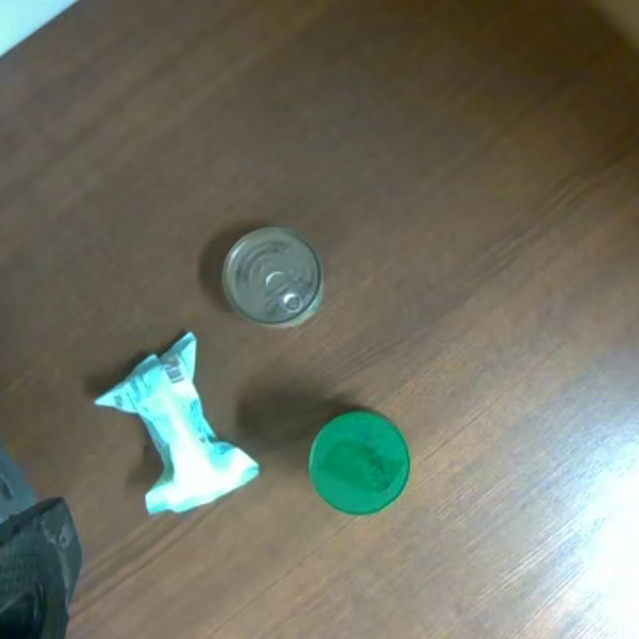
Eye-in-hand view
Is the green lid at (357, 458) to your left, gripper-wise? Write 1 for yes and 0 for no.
1
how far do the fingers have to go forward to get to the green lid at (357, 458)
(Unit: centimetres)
22.8 centimetres
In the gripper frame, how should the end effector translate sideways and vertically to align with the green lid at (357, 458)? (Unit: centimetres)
1.2 centimetres to the left; 16.6 centimetres down
